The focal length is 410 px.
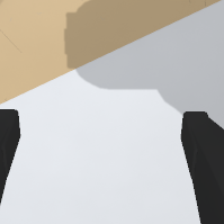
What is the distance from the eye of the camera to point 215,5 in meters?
0.198

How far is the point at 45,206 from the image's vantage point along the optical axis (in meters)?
0.262

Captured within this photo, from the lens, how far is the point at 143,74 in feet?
0.712

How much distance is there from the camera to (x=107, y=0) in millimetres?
195

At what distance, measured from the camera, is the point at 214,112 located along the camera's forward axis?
0.230m

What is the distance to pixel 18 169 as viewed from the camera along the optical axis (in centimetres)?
24.7
